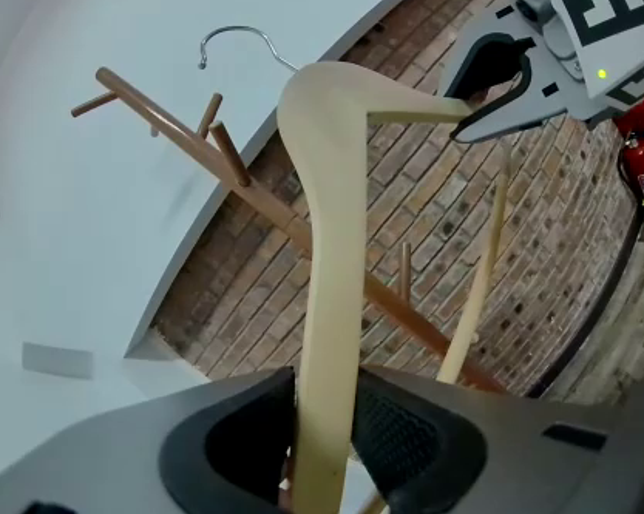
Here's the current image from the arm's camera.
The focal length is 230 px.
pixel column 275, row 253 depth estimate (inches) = 24.7
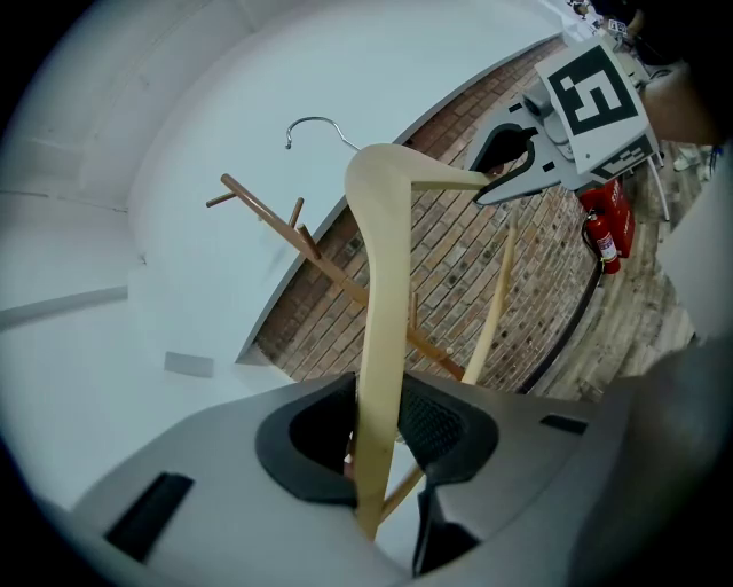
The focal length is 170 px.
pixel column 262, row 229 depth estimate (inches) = 21.3
